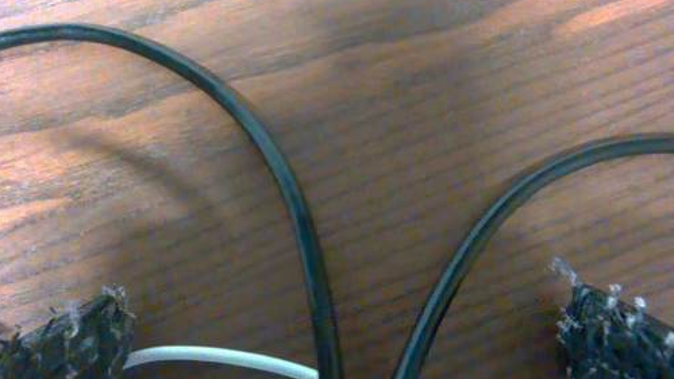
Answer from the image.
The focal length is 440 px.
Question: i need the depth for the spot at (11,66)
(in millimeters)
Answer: 124 mm

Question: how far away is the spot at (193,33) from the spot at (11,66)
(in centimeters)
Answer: 5.4 cm

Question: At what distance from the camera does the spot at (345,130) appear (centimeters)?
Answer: 11.4 cm

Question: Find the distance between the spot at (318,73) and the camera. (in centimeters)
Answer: 12.0 cm

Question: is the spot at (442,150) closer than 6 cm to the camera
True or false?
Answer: False

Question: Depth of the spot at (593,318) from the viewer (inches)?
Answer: 3.3 in

